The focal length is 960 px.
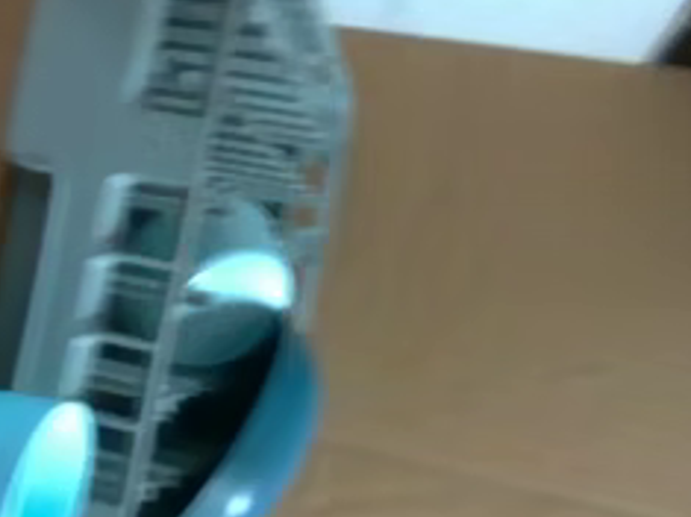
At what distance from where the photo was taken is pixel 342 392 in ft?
3.127

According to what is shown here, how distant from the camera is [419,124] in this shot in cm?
97.2

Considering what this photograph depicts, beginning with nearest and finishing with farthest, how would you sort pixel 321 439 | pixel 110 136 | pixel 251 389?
pixel 110 136, pixel 251 389, pixel 321 439

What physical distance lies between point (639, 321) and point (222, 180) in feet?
1.512

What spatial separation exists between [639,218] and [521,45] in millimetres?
197

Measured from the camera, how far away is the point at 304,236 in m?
0.900

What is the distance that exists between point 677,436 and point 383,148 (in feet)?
1.241

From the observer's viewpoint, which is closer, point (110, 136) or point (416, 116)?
point (110, 136)

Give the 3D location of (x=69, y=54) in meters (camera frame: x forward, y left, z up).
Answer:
(0.452, 0.134, 0.100)

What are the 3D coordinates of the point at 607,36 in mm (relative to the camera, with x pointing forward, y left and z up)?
(934, -227, 199)

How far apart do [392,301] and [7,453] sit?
2.115 feet

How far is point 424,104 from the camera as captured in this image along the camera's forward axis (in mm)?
975

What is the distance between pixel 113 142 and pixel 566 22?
1.868ft

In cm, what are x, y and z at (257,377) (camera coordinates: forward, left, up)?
(60.1, 5.7, -7.5)

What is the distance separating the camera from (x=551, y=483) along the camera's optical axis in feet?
3.077

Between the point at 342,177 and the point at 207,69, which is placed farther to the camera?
the point at 342,177

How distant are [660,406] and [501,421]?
0.456ft

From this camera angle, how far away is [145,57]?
0.451m

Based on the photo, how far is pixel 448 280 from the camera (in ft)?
3.142

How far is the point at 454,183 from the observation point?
0.966 meters

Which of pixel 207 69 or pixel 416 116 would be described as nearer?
pixel 207 69

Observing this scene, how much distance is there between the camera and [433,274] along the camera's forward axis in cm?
95.9

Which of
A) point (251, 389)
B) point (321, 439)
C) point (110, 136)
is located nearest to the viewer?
point (110, 136)
